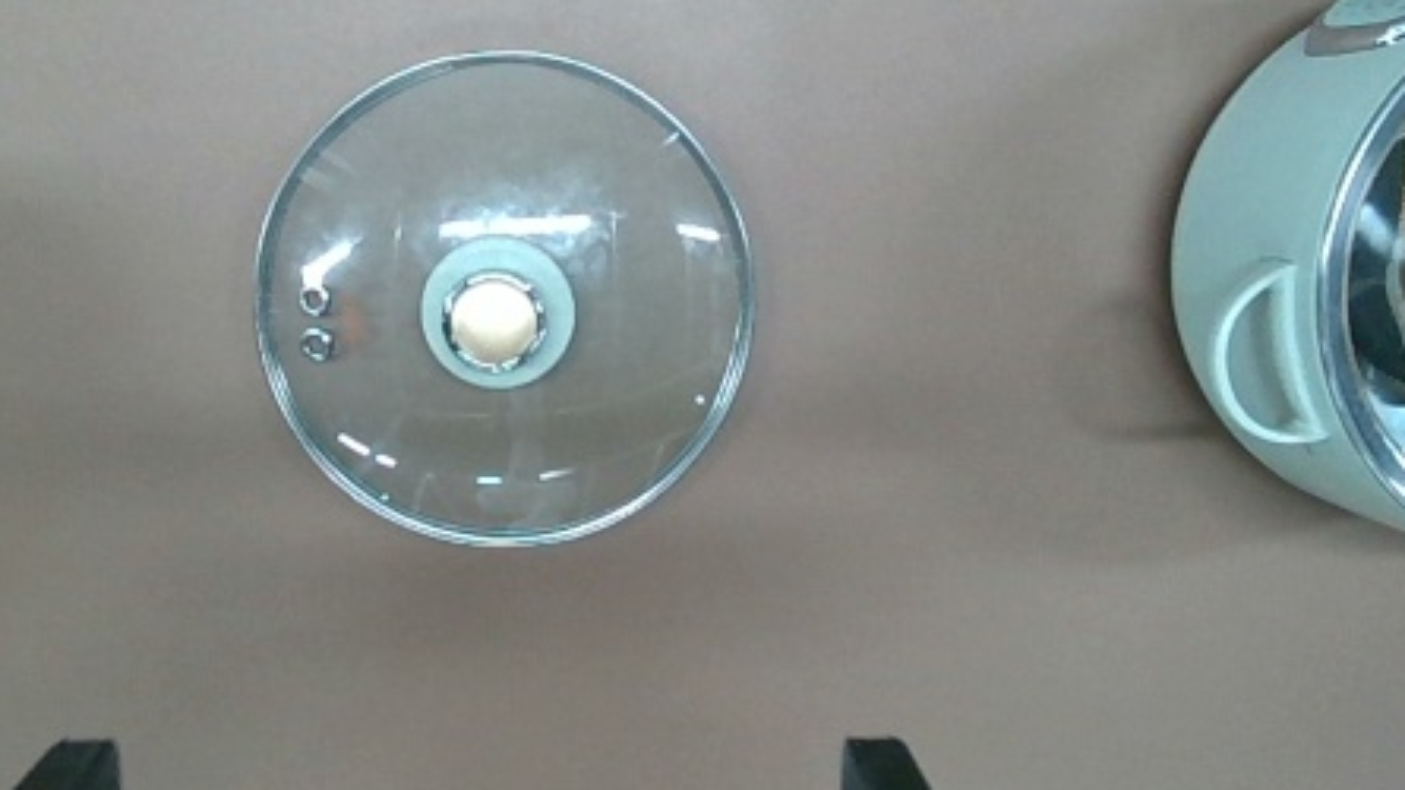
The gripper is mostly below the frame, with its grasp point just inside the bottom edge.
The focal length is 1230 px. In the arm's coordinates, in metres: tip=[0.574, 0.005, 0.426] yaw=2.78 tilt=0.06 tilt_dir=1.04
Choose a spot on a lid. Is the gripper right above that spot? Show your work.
Lid: pixel (500, 304)
Going straight down, the gripper lands at: (549, 314)
Gap right in the picture ≈ -0.021 m
Gap up in the picture ≈ 0.007 m
Picture right, in the arm's axes = (cos(yaw), sin(yaw)) = (cos(2.78), sin(2.78)) = (-0.935, 0.354)
Picture up, in the arm's axes = (-sin(yaw), cos(yaw)) = (-0.354, -0.935)
Move = gap right × picture right + gap up × picture up = -0.021 × (-0.935, 0.354) + 0.007 × (-0.354, -0.935) = (0.017, -0.014) m
Goal = tip + move = (0.574, 0.005) + (0.017, -0.014) = (0.591, -0.009) m
Length of the move = √(0.017² + (-0.014)²) = 0.022 m
Lined up (within 0.02 m)? 0.022 ≥ 0.02, so no
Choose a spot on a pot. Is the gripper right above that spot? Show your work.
Pot: pixel (1261, 257)
Going straight down, the gripper lands at: (549, 314)
Gap right in the picture ≈ 0.290 m
Gap up in the picture ≈ 0.026 m
Picture right, in the arm's axes = (cos(yaw), sin(yaw)) = (cos(2.78), sin(2.78)) = (-0.935, 0.354)
Picture up, in the arm's axes = (-sin(yaw), cos(yaw)) = (-0.354, -0.935)
Move = gap right × picture right + gap up × picture up = 0.290 × (-0.935, 0.354) + 0.026 × (-0.354, -0.935) = (-0.280, 0.078) m
Goal = tip + move = (0.574, 0.005) + (-0.280, 0.078) = (0.294, 0.083) m
Length of the move = √((-0.280)² + 0.078²) = 0.291 m
Lined up (within 0.02 m)? 0.291 ≥ 0.02, so no
